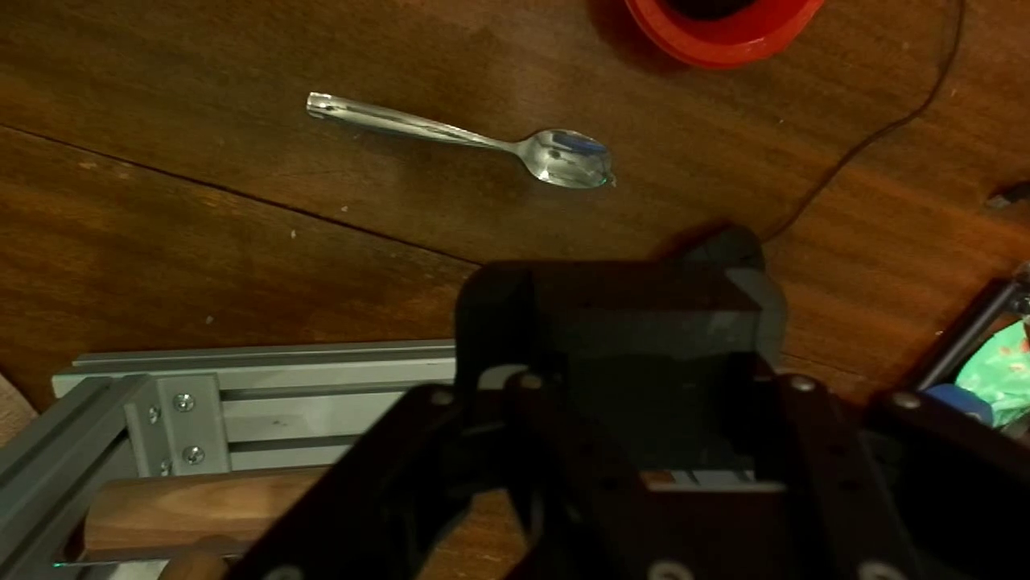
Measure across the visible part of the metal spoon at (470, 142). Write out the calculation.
True size ≈ 20.4 cm
Opposite edges: (313, 116), (611, 166)
Apparent size = √((611 − 313)² + (166 − 116)²) = 302 px
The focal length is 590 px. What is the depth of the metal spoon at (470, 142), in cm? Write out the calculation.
Depth = focal length × true size ÷ apparent size = 590 × 20.4 ÷ 302 = 39.9 cm
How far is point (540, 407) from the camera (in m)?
0.114
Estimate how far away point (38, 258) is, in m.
0.396
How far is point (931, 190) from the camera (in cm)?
48.8
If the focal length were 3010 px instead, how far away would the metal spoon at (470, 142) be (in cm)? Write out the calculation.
Depth = focal length × true size ÷ apparent size = 3010 × 20.4 ÷ 302 = 203.3 cm
